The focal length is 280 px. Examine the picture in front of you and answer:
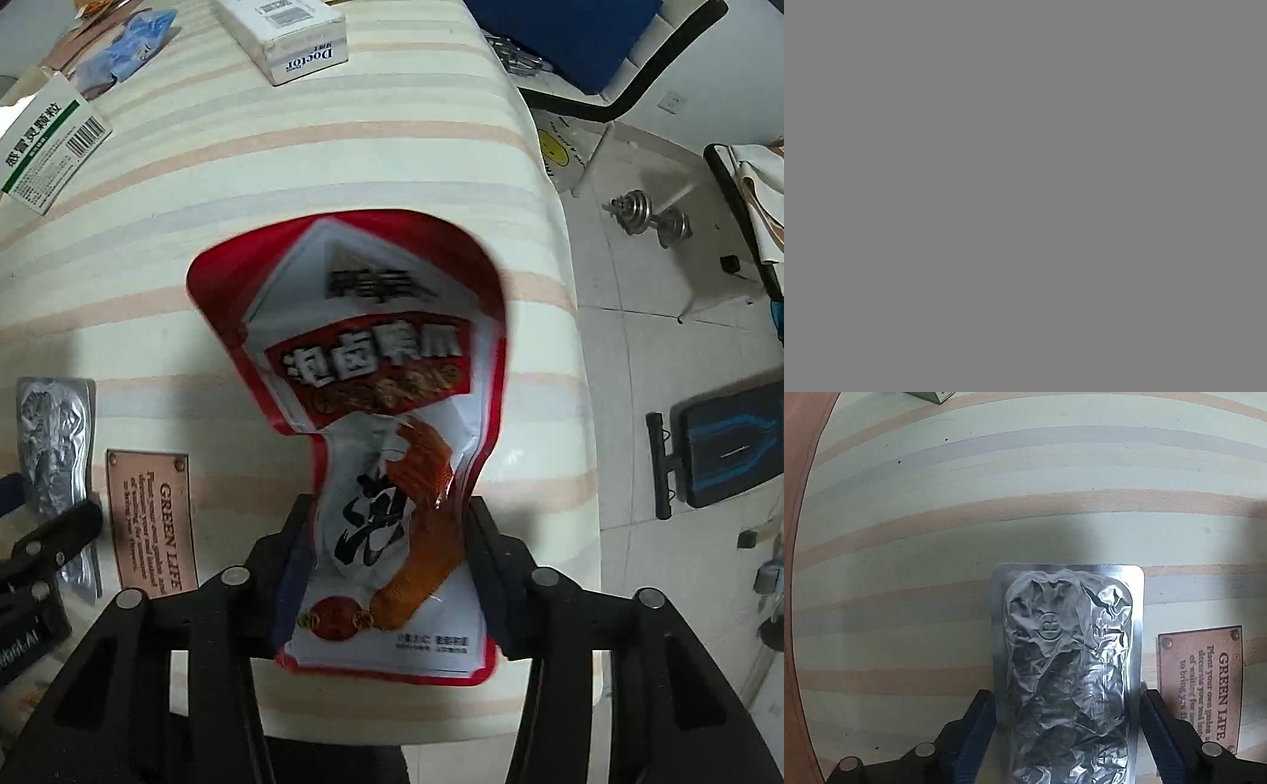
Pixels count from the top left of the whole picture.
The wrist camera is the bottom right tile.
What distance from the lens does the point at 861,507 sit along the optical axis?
164 millimetres

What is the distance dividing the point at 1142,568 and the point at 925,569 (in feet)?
0.385

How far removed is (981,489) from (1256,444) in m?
0.202

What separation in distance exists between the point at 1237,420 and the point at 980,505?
0.662 feet

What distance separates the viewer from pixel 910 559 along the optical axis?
154 millimetres

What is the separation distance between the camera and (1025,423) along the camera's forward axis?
158 millimetres

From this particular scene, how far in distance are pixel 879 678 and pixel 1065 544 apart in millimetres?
132

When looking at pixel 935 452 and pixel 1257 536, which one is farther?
pixel 935 452

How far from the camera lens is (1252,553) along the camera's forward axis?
126mm

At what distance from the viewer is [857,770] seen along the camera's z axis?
0.194 ft

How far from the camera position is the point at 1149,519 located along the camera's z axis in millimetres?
140

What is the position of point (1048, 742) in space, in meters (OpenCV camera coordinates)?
(0.009, 0.071, 0.115)

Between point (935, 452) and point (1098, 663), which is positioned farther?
point (935, 452)

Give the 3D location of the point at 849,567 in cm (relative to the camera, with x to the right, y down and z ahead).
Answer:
(-11.8, -1.7, 16.0)

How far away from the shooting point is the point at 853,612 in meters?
0.155

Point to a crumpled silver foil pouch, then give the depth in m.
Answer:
(1067, 680), 0.121 m

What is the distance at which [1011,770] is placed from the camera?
4.68 inches
